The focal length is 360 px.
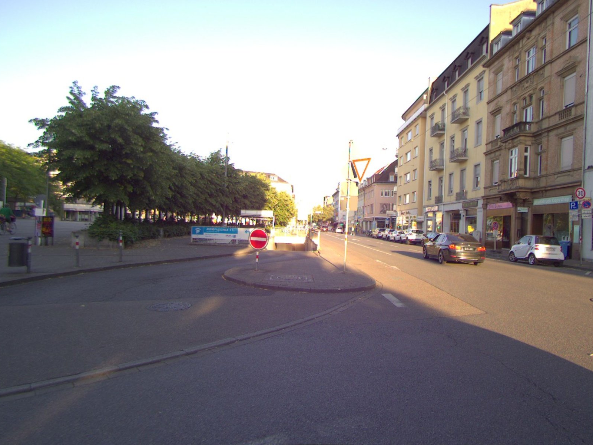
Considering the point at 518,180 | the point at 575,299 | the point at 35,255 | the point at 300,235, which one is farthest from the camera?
the point at 300,235

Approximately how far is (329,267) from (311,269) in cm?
101

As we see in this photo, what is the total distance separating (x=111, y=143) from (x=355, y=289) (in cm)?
1295

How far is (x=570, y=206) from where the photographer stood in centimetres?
1846

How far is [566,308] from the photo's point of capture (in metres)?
6.80

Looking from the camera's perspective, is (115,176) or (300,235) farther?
(300,235)

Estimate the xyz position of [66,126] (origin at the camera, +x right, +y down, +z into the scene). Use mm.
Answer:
(-9136, -3689, 15176)

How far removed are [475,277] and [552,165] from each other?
1721 centimetres

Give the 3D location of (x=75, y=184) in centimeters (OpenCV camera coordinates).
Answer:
(-974, -160, 1674)

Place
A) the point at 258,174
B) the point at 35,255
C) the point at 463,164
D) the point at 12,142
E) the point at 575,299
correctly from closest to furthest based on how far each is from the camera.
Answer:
the point at 575,299 → the point at 35,255 → the point at 463,164 → the point at 258,174 → the point at 12,142

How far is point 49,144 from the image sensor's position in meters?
15.6

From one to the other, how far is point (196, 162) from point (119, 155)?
65.7 feet

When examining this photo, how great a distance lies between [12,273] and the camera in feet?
31.5

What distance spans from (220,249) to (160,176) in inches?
289

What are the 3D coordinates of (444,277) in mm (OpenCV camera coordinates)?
(4519, 1617, 10852)

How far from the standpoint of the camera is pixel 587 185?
1993cm

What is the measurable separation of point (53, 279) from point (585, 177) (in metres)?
25.4

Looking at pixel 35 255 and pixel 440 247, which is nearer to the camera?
pixel 35 255

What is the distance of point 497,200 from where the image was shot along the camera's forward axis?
2926cm

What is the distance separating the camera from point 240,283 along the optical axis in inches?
357

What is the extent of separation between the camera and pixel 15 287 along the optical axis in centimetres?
816

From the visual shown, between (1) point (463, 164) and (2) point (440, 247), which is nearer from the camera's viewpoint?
(2) point (440, 247)

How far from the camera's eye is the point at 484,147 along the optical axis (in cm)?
3168
